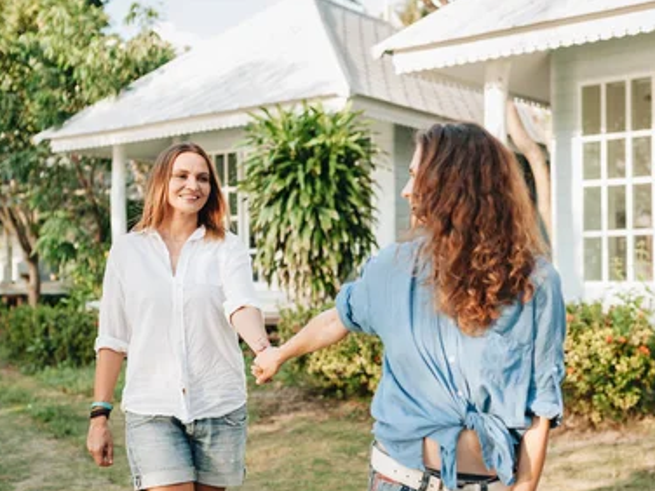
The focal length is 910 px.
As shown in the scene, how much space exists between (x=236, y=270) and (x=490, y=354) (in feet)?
4.65

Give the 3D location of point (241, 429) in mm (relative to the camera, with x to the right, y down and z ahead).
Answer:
(-320, 686, 3399)

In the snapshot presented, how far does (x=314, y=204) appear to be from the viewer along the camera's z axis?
9.32 metres

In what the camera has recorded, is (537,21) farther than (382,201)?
No

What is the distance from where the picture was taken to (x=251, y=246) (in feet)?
46.9

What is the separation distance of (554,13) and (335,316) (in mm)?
6329

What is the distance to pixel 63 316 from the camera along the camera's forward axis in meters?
13.7

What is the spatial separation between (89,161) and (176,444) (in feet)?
46.8

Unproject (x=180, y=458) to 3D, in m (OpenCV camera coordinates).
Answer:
(-0.51, 0.74, 3.19)

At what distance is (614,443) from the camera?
22.7 feet

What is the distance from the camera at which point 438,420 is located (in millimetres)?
2191

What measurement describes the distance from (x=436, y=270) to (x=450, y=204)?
0.17m

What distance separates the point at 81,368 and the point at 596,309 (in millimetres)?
7902

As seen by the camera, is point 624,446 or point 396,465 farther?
point 624,446

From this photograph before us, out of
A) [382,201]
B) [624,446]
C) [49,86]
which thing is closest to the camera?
[624,446]

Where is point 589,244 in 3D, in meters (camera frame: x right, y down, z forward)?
(2.80, -0.01, 9.51)

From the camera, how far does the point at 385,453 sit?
2.28 meters

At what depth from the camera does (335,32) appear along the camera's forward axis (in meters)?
13.7

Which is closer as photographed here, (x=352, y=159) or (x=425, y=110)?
(x=352, y=159)

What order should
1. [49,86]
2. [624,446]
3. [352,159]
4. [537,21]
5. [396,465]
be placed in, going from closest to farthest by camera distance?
[396,465]
[624,446]
[537,21]
[352,159]
[49,86]

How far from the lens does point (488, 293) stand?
2.16 meters

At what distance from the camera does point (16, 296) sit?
23.9 metres

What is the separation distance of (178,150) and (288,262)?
237 inches
